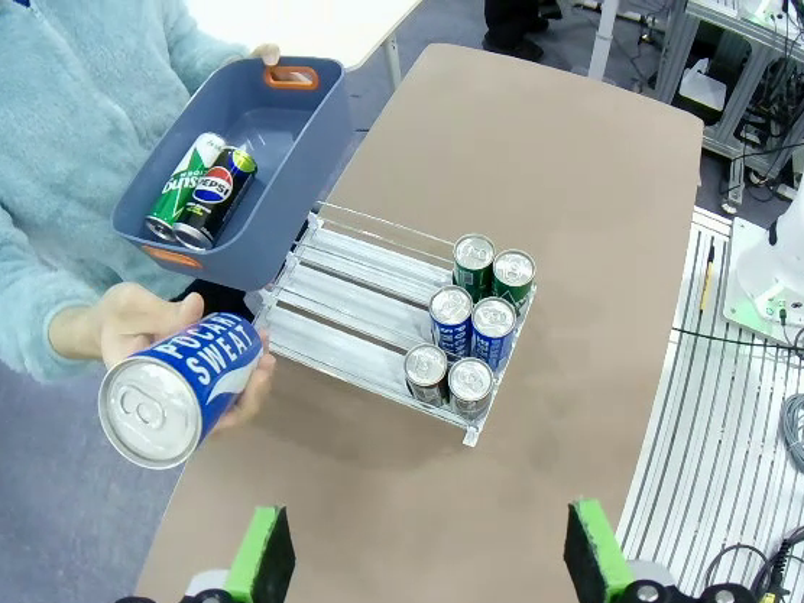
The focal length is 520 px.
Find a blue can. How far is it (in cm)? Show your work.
Location: (451, 304)
Edge pixels: (433, 322), (470, 322)
Size in the image = 470 - 433 = 37 px
Actual size ~ 4.3 cm
Depth = focal length * actual size / size in the image = 520 * 4.3 / 37 = 60.4 cm
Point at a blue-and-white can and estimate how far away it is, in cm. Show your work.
Location: (493, 314)
Edge pixels: (474, 333), (513, 335)
Size in the image = sqrt((513 - 474)**2 + (335 - 333)**2) = 39 px
Actual size ~ 4.5 cm
Depth = focal length * actual size / size in the image = 520 * 4.5 / 39 = 60.0 cm
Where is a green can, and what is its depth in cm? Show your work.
Location: (475, 252)
Edge pixels: (454, 268), (492, 268)
Size in the image = 492 - 454 = 38 px
Actual size ~ 4.6 cm
Depth = focal length * actual size / size in the image = 520 * 4.6 / 38 = 62.9 cm
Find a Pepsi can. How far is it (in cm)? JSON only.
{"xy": [220, 188], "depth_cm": 51.8}
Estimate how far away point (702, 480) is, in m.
0.776
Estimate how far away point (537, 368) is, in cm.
72.2
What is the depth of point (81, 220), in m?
0.539
